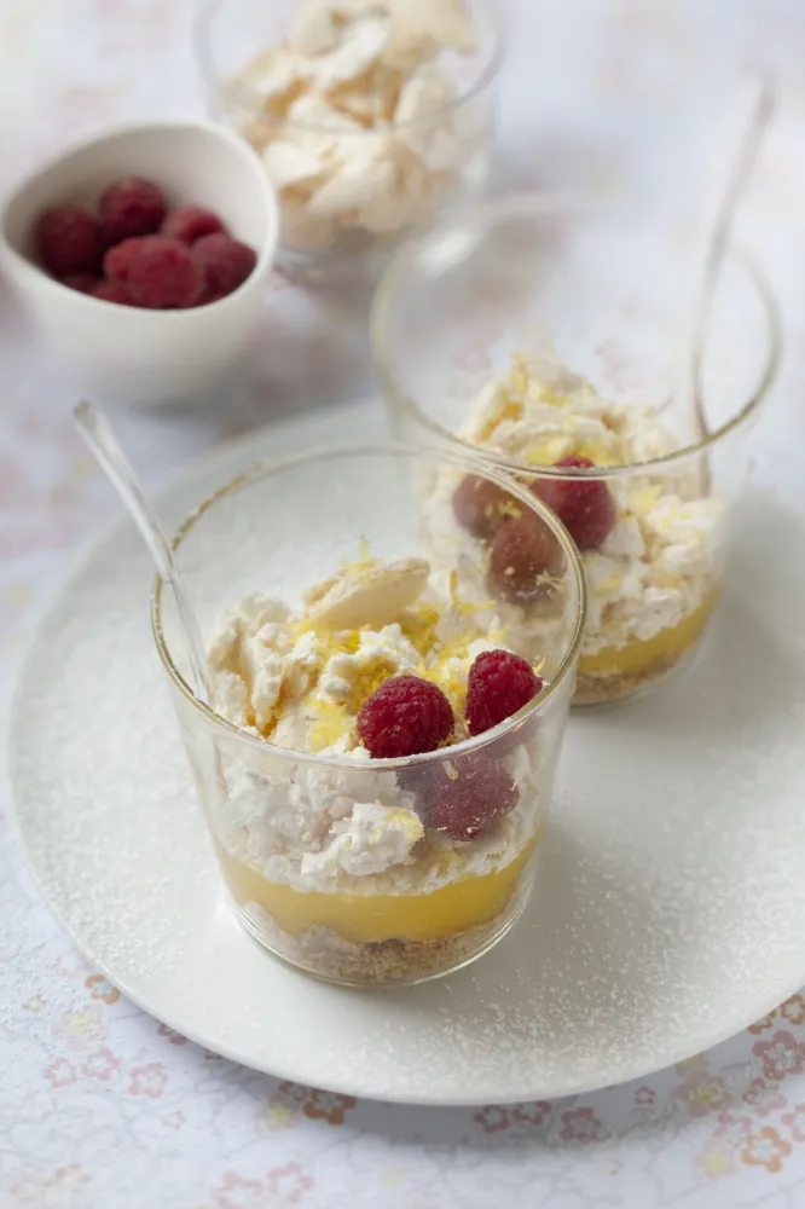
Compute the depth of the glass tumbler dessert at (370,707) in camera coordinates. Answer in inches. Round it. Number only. 15
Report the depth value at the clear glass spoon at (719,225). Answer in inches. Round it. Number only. 20
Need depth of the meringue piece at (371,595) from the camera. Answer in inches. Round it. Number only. 16
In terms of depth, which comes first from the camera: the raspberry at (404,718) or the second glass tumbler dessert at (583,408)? raspberry
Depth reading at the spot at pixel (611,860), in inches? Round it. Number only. 17
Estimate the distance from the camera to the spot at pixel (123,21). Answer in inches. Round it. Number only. 26
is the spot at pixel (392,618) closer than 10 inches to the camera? No
